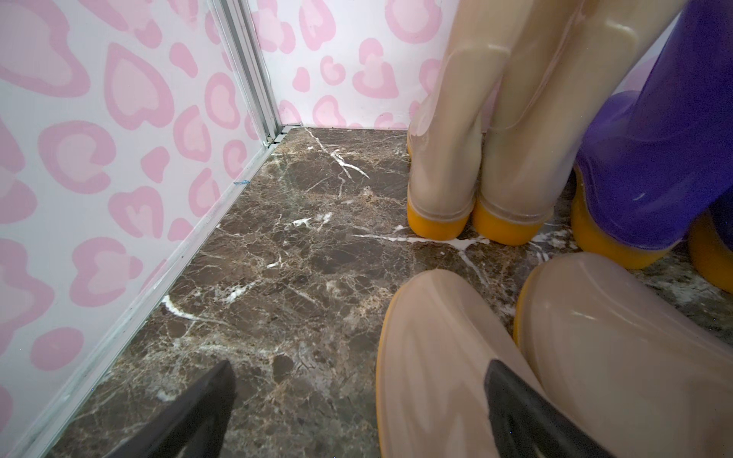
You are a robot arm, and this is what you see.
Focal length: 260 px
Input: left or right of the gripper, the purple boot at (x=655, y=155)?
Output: right
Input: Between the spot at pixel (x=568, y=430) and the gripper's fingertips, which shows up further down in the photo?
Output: the spot at pixel (x=568, y=430)
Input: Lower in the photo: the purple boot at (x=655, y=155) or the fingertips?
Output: the fingertips
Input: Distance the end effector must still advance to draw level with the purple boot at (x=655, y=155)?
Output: 0.102 m
